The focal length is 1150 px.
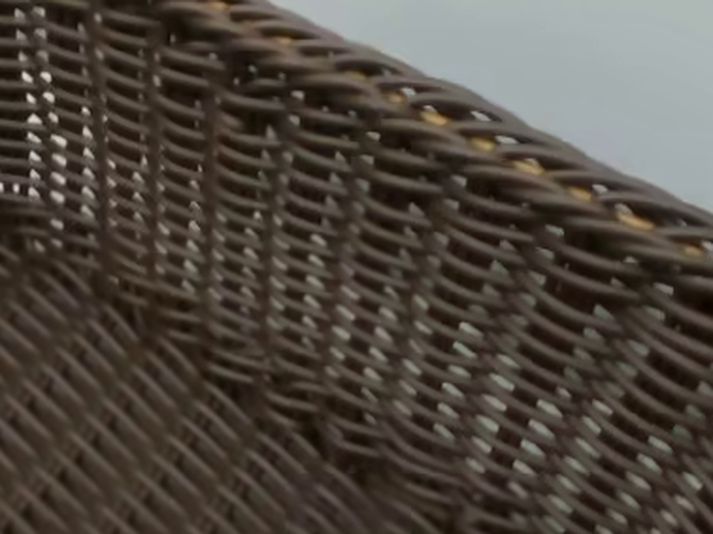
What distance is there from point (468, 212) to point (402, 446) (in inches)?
2.83

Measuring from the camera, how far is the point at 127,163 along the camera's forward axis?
0.30 metres

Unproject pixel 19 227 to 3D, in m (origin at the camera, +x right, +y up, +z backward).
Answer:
(-0.095, 0.011, -0.335)

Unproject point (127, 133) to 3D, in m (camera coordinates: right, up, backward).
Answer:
(-0.057, 0.033, -0.294)

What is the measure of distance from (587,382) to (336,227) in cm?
6.7

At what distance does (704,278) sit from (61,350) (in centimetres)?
18.1

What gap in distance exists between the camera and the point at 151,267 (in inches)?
12.29

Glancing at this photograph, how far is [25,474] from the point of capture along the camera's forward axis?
0.29 m

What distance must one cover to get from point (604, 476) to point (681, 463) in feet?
0.07

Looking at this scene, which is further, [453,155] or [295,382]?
[295,382]

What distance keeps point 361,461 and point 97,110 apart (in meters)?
0.11

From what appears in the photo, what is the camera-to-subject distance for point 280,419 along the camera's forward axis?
11.75 inches

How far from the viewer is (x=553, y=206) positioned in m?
0.22

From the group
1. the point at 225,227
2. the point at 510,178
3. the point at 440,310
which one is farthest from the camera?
the point at 225,227

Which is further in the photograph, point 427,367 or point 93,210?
point 93,210

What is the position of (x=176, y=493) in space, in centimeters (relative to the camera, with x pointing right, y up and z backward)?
(-4.5, -5.7, -28.8)

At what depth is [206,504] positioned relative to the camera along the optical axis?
11.24 inches

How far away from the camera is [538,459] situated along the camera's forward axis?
10.05 inches

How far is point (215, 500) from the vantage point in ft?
0.94

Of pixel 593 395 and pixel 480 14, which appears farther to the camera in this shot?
pixel 480 14

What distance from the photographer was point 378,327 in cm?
26.8

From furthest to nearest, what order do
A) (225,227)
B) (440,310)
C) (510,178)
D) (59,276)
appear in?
(59,276) > (225,227) > (440,310) > (510,178)

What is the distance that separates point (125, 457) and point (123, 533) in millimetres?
21
